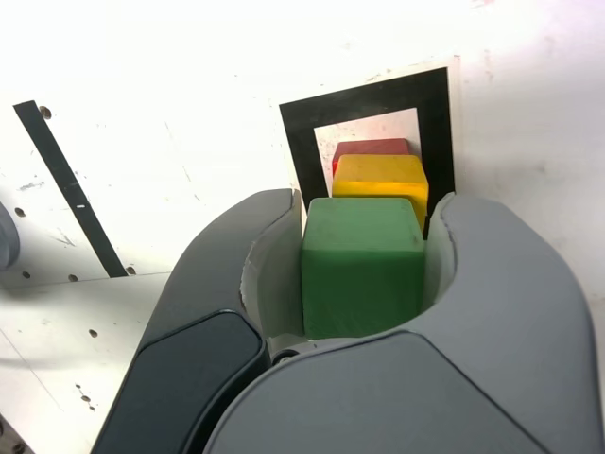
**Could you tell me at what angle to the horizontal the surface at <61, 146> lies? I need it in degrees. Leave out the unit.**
0

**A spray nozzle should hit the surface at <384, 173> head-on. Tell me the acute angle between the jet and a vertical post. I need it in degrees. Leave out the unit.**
89

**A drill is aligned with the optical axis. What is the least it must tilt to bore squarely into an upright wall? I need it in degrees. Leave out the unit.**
60

